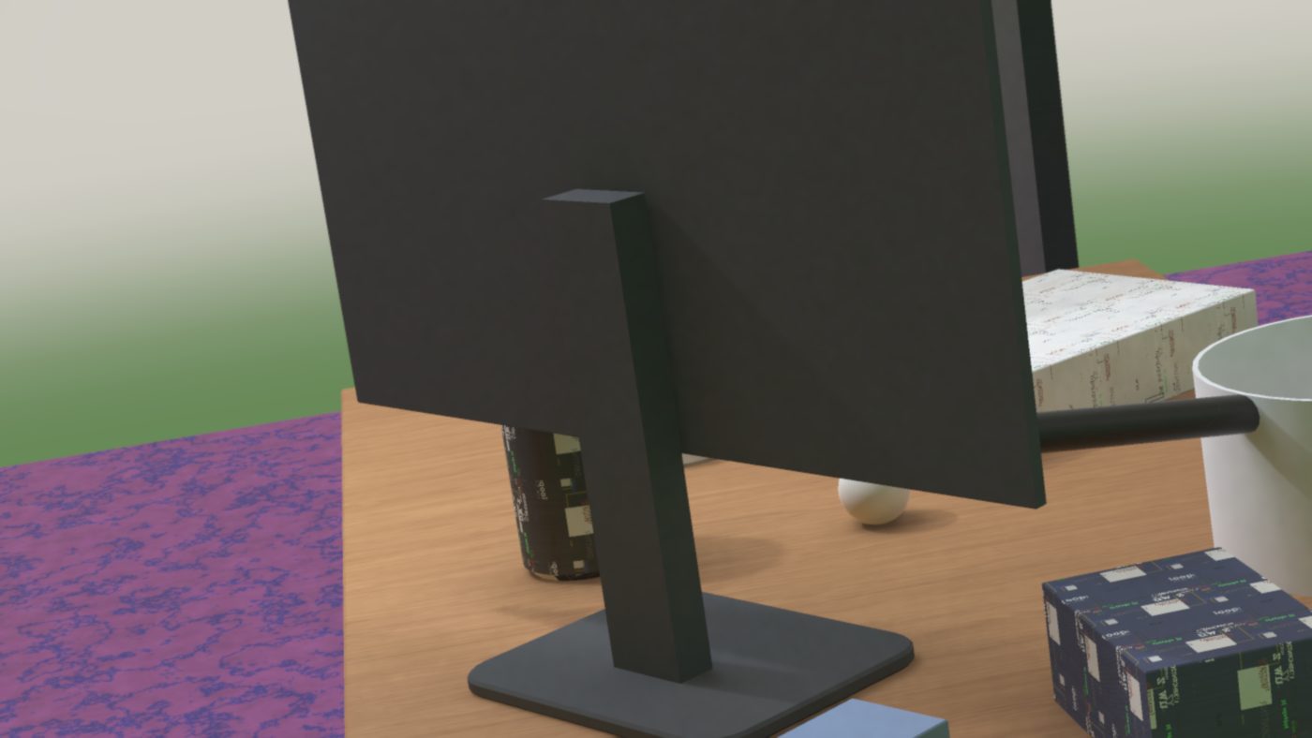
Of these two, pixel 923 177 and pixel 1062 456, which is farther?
pixel 1062 456

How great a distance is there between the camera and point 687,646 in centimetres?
144.0

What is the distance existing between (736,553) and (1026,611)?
23.9 cm

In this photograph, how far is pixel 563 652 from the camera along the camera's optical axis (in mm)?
1515

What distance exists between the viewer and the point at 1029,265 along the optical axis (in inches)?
145.02

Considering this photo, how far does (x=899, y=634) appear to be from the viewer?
1466mm

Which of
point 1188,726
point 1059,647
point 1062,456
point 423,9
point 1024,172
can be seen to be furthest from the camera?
point 1024,172

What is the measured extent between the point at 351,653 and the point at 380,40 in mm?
371

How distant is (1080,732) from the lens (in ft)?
4.33

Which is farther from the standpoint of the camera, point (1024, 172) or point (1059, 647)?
point (1024, 172)

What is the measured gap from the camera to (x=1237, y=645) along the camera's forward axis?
4.022 feet

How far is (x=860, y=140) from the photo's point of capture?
4.155ft

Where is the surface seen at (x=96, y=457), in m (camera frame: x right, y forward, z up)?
(-1.281, 6.019, -0.203)

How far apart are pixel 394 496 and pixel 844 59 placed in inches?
29.83

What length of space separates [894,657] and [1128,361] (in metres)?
0.49

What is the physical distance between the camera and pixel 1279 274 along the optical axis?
6.12m

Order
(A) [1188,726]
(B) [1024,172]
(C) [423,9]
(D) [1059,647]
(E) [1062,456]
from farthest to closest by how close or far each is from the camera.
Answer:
(B) [1024,172]
(E) [1062,456]
(C) [423,9]
(D) [1059,647]
(A) [1188,726]

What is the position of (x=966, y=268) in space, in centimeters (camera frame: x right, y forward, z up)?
(14.6, 123.8, 4.7)

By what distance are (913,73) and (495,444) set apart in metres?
0.85

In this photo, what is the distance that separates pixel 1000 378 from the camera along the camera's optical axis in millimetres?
1241

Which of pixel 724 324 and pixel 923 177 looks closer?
pixel 923 177

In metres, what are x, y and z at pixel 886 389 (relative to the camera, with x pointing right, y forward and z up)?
(0.114, 1.299, -0.010)

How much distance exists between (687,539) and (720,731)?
0.12 meters
